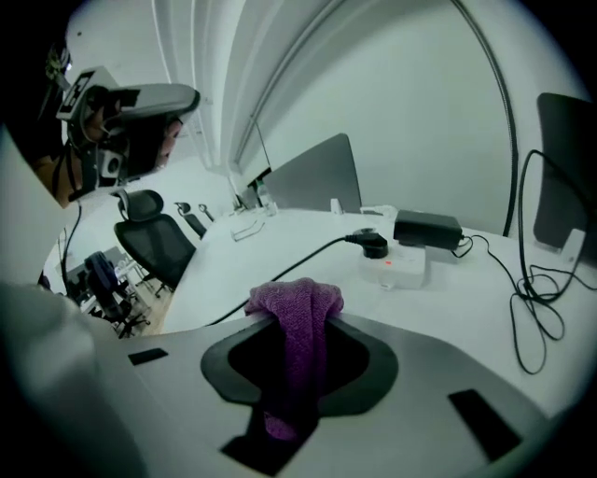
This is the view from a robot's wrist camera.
Is the surface at (370,243) nearer to the camera than the cloth located at (299,300), or the other way round? Use a full sentence.
Answer:
Of the surface at (370,243) and the cloth located at (299,300), the one nearer the lens is the cloth located at (299,300).
What is the Euclidean distance between the surface at (409,175) and the cloth located at (299,300) (cm)? Use a full sentence.
Answer:
The distance separating the surface at (409,175) and the cloth located at (299,300) is roughly 62.5 cm.
How far is the surface at (409,175) from where the picture was taken (cm)? Use a full sentence.
Answer:
From the look of it, the surface at (409,175) is 44.9 cm from the camera.
Does the surface at (345,256) or the surface at (350,189) sit farther from the camera? Use a full sentence.
Answer:
Depth comparison of the surface at (345,256) and the surface at (350,189): the farther is the surface at (350,189).
How much distance separates the camera from the surface at (321,305) (cm)? Use a full sentence.
Answer:
From where the picture was taken, the surface at (321,305) is about 9.5 cm away.
From where this photo was taken, how far away is the surface at (320,178) (cm)? Use a full sentence.
Answer:
The surface at (320,178) has a depth from the camera of 50.0 cm.
